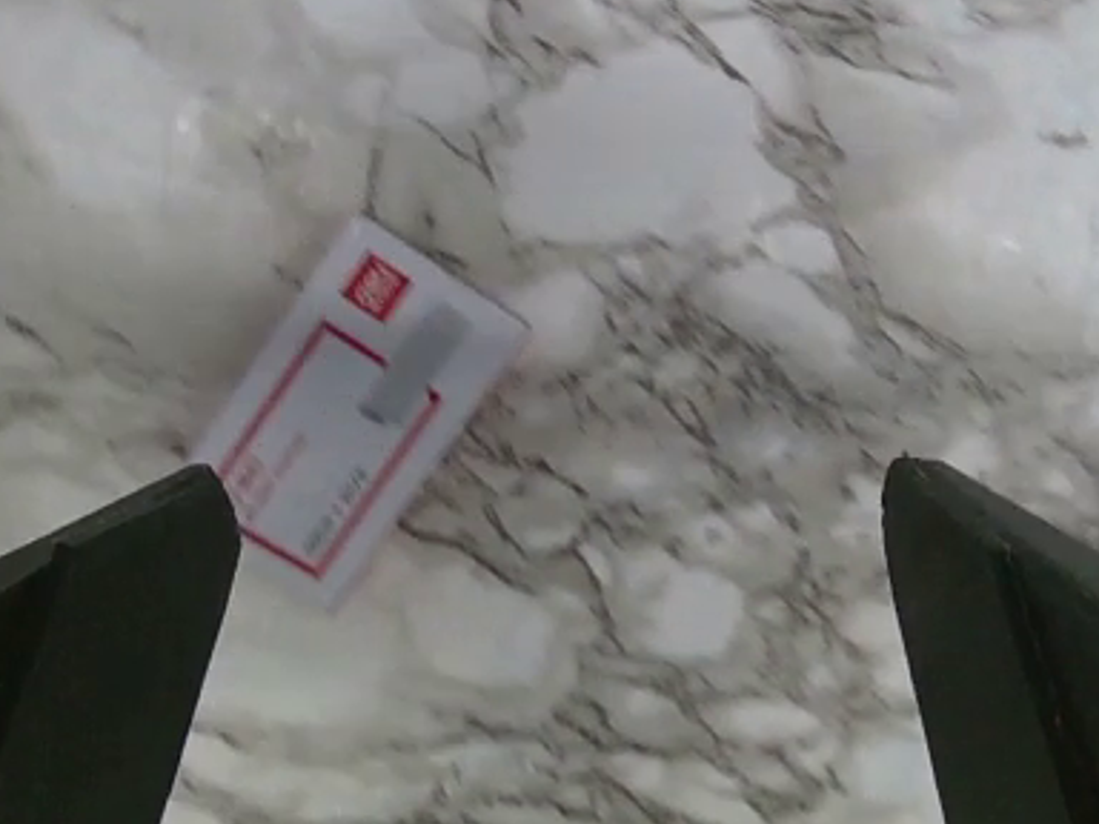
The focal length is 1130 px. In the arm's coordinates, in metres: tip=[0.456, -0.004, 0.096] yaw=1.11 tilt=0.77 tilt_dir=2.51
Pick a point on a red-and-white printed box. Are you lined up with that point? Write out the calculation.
Red-and-white printed box: at (387, 353)
Spot straight below the gripper: (510, 392)
Error right in the picture: about -0.024 m
Error up in the picture: about 0.009 m
Picture right, in the arm's axes = (cos(yaw), sin(yaw)) = (cos(1.11), sin(1.11)) = (0.445, 0.896)
Picture up, in the arm's axes = (-sin(yaw), cos(yaw)) = (-0.896, 0.445)
Move = error right * picture right + error up * picture up = -0.024 * (0.445, 0.896) + 0.009 * (-0.896, 0.445) = (-0.019, -0.017) m
New position = tip + move = (0.456, -0.004) + (-0.019, -0.017) = (0.437, -0.021) m
Distance to move = sqrt((-0.019)^2 + (-0.017)^2) = 0.025 m
Lined up (within 0.02 m)? 0.025 >= 0.02, so no
